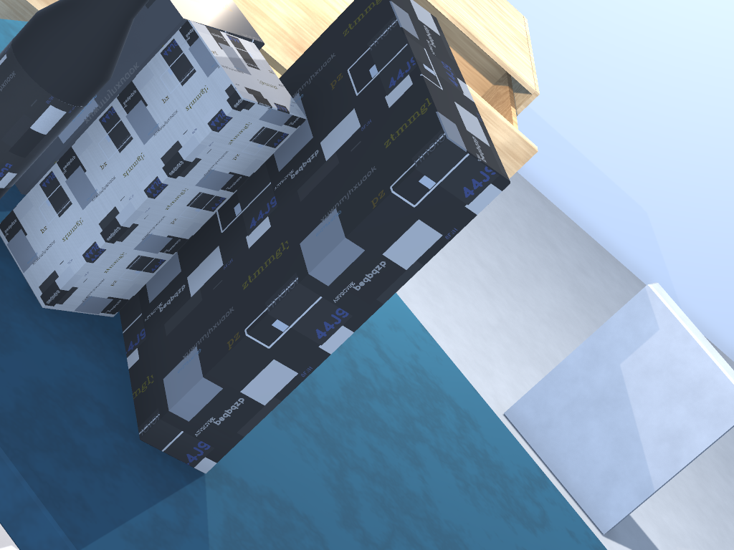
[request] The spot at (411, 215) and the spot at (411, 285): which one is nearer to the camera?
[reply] That's the spot at (411, 215).
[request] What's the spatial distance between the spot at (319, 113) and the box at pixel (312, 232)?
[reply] Just about 0.1 m.
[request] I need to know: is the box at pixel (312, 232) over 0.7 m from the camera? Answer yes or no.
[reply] Yes.
